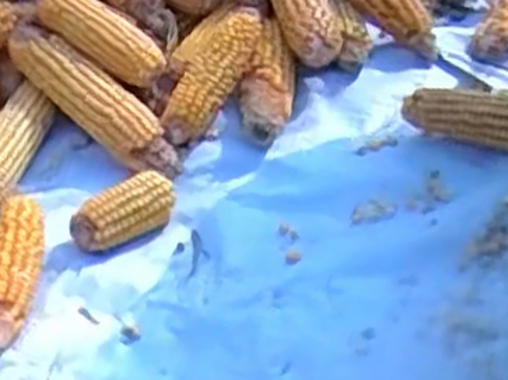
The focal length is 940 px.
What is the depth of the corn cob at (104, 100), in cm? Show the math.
Edge pixels: (13, 29), (177, 173)
Physical size ≈ 19.8 cm
Size in the image = √((177 - 13)² + (173 - 29)²) = 218 px
Distance = focal length · physical size / size in the image = 940 · 19.8 / 218 = 85.4 cm
